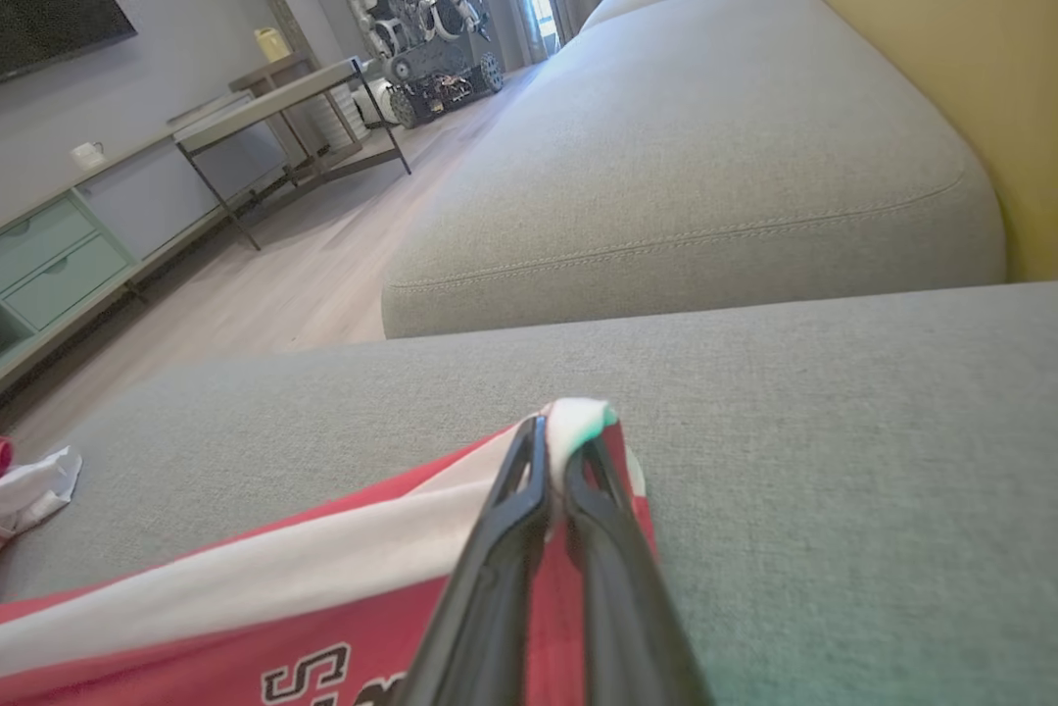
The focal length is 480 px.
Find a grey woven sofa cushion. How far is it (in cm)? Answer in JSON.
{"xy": [718, 168], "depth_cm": 39.5}
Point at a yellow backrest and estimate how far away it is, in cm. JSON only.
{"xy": [1044, 75], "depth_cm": 29.4}
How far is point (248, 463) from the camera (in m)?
0.262
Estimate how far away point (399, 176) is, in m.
2.150
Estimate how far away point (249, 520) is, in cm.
22.5
